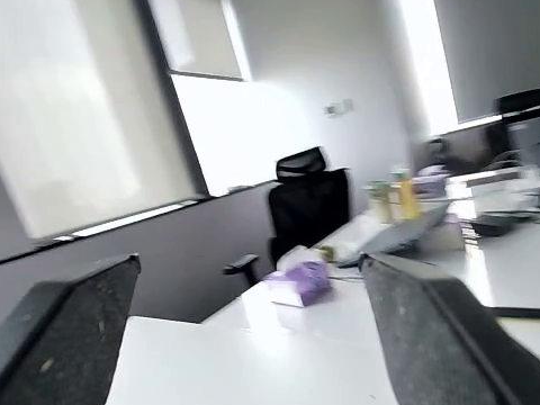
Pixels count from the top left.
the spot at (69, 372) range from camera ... 6.4cm.
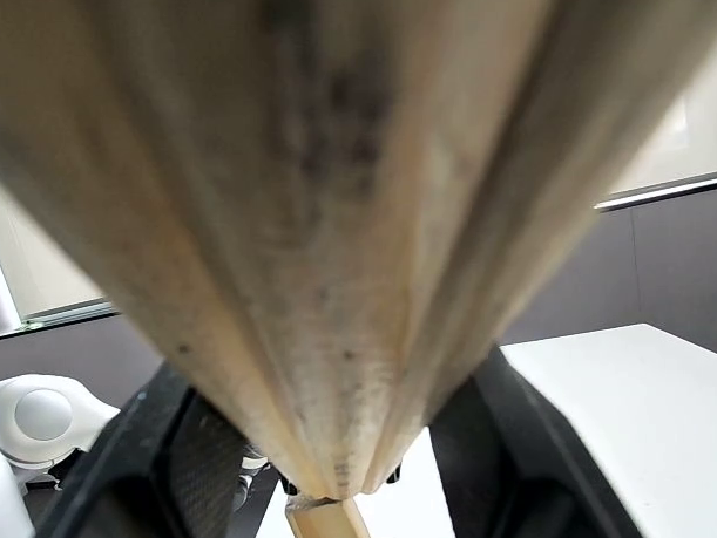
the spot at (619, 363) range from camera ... 67.8cm.
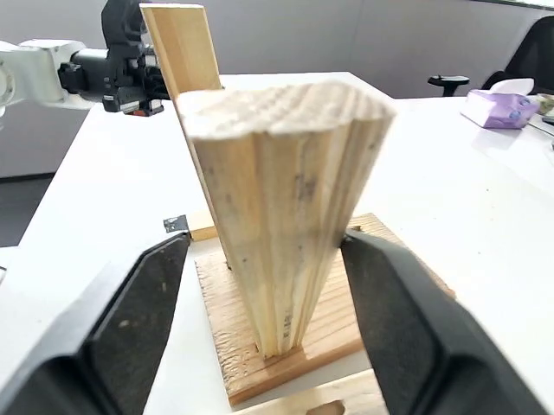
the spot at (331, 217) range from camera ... 8.0cm.
